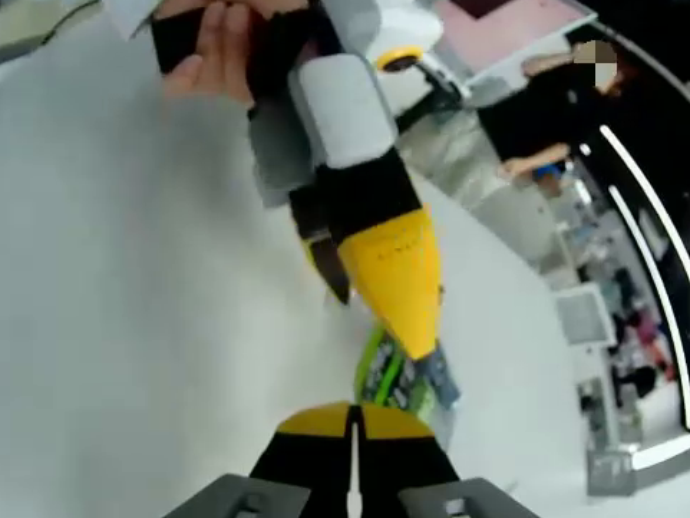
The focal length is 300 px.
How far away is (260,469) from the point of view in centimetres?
6.2

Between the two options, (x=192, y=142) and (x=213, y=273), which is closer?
(x=213, y=273)

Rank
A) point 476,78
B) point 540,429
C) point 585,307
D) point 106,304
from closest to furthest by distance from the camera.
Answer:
point 106,304, point 476,78, point 540,429, point 585,307

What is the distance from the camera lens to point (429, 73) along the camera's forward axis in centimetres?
34.2

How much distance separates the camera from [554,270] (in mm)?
1982

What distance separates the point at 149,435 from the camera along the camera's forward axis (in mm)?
103

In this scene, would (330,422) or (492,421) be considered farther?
(492,421)

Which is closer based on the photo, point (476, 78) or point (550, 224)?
point (476, 78)

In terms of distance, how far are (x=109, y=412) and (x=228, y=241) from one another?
124 mm

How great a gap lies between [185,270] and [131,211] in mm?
50

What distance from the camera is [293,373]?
0.17 meters

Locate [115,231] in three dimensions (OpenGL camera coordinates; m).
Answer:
(-0.127, 0.016, -0.134)

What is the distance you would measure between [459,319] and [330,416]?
10.62 inches

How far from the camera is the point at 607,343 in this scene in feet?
3.69

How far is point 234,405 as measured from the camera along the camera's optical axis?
0.14 m

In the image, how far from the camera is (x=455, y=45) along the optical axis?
1.211 feet

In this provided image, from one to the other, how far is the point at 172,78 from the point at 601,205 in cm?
438.3

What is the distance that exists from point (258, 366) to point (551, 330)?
732mm

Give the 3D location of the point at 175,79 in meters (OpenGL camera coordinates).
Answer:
(-0.074, 0.079, -0.101)

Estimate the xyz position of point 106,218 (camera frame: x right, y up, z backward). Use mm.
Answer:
(-134, 23, -132)

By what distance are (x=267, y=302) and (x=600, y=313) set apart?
1.62 m

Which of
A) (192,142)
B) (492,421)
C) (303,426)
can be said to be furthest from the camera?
(492,421)

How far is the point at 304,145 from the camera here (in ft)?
0.34
